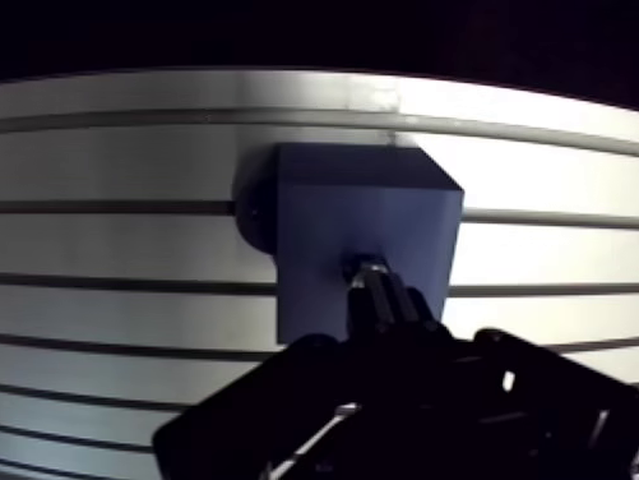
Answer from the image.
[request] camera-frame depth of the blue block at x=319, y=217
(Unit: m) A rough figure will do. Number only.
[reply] 0.19
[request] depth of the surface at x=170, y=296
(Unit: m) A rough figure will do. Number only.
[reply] 0.28
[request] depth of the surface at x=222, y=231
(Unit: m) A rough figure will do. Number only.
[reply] 0.27
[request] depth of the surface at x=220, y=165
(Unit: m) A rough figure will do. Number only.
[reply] 0.25
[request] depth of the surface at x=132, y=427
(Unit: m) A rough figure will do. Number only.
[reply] 0.33
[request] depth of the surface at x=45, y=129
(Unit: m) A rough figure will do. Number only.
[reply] 0.23
